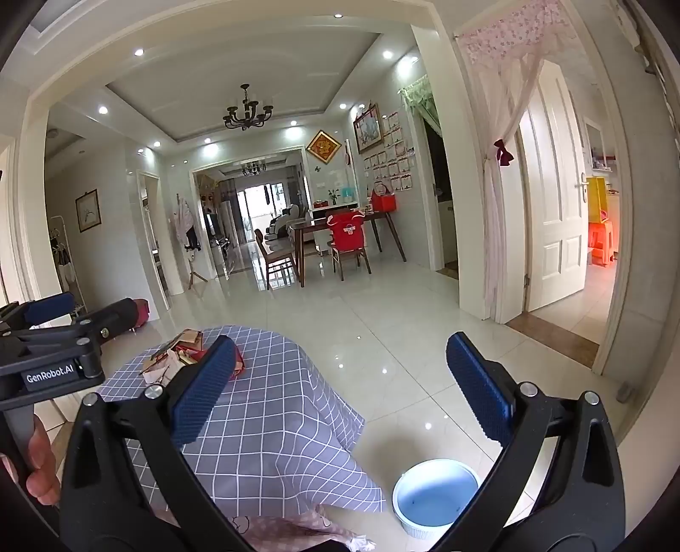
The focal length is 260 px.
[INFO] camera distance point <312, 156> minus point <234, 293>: 1.19 meters
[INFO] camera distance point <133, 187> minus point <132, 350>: 0.56 meters
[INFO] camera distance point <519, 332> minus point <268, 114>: -1.46 meters
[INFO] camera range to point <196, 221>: 4.09 meters
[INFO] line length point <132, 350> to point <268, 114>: 3.21 meters
